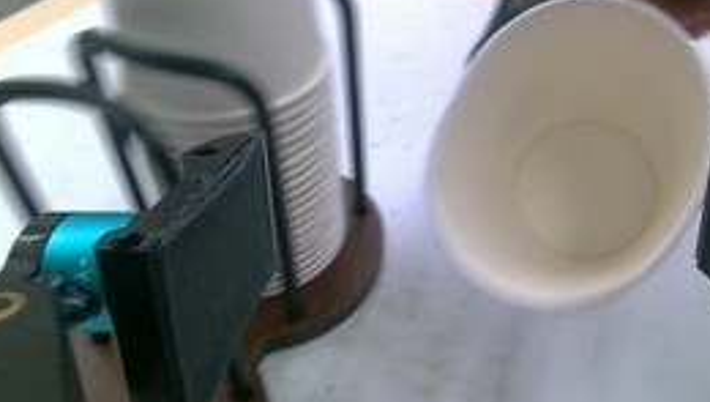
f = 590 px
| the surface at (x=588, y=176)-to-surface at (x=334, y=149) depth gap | 6 centimetres |
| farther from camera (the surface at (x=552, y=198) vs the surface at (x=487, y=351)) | the surface at (x=487, y=351) |
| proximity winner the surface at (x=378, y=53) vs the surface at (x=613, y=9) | the surface at (x=613, y=9) |
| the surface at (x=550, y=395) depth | 23 centimetres |
